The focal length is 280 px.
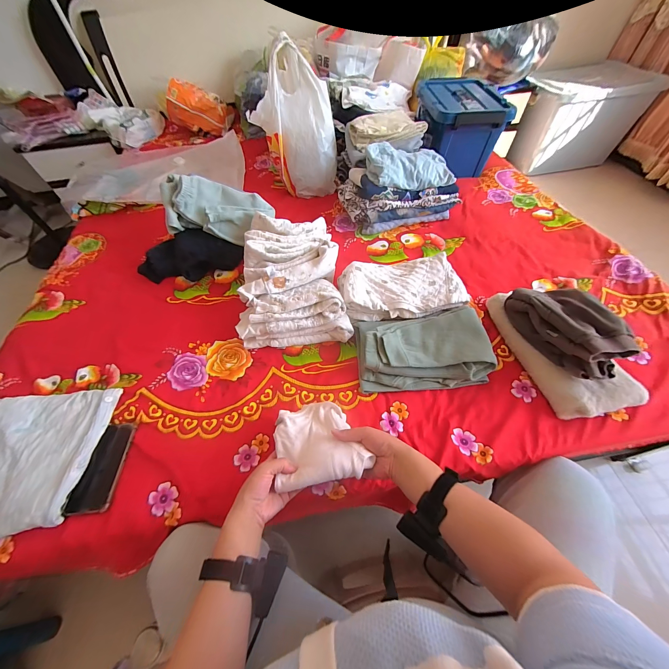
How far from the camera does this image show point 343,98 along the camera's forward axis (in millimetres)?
1013

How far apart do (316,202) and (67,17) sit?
1.427 meters

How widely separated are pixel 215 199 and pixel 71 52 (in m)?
1.392

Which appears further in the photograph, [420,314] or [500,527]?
[420,314]

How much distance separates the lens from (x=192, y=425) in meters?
0.598

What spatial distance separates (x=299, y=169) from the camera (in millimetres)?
1012

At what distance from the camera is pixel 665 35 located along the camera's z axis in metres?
1.594

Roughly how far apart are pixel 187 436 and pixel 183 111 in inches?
62.55

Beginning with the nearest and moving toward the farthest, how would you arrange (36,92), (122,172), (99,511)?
(99,511), (122,172), (36,92)

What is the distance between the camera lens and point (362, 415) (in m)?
0.587

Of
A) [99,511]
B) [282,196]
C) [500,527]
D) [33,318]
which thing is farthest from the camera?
[282,196]

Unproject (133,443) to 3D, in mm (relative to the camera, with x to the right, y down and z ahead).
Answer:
(-412, 224, 575)

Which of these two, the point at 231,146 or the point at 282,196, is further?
the point at 231,146

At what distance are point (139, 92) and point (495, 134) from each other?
5.931 ft

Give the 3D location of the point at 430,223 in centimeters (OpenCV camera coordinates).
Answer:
(33.4, -38.6, 97.6)

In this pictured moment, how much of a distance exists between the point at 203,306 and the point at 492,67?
1.912 meters

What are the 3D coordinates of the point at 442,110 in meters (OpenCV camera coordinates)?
(0.369, -0.766, 0.962)

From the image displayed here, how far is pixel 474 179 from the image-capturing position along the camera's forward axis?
3.607 feet

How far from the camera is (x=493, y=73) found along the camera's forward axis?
148.3 cm

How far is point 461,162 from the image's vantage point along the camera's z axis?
3.629ft

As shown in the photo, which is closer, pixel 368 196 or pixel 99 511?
pixel 99 511

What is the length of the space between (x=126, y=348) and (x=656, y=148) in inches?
120.82

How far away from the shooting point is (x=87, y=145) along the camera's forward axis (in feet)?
4.548
